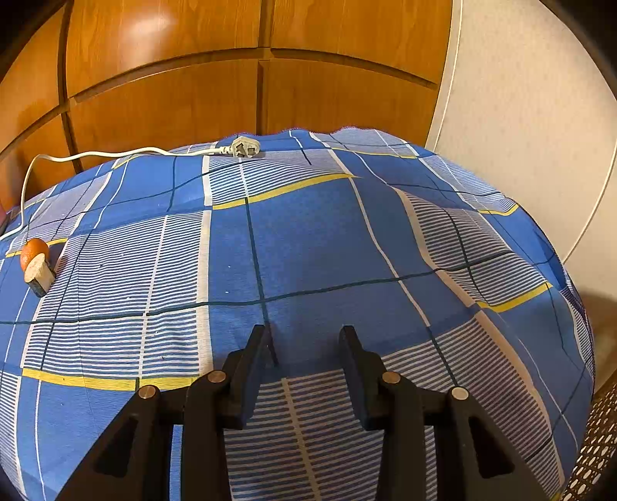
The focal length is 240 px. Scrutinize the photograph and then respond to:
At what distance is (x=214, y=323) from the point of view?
12.1 centimetres

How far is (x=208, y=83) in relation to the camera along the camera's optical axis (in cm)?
26.7

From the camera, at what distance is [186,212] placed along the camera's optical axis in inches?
7.47

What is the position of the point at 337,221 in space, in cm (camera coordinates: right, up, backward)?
(2.7, 3.8, -18.6)

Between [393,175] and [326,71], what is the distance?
229 mm

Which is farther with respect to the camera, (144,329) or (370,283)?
(370,283)

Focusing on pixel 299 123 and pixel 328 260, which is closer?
pixel 328 260

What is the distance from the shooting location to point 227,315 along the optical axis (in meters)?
0.126

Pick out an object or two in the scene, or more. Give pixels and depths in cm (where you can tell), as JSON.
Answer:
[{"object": "plug", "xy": [244, 147], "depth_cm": 26.0}, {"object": "cut slice", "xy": [39, 273]}]

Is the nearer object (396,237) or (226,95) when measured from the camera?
(396,237)

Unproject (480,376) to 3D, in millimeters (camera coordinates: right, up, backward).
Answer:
(104, -64, -100)

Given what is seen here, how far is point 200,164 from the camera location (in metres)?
0.216

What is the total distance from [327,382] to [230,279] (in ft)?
0.278

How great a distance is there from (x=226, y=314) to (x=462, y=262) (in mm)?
184

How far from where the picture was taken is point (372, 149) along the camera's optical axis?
0.347m

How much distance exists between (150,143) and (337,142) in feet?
1.059

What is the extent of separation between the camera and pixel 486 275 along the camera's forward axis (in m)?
0.159

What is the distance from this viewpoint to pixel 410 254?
0.175m
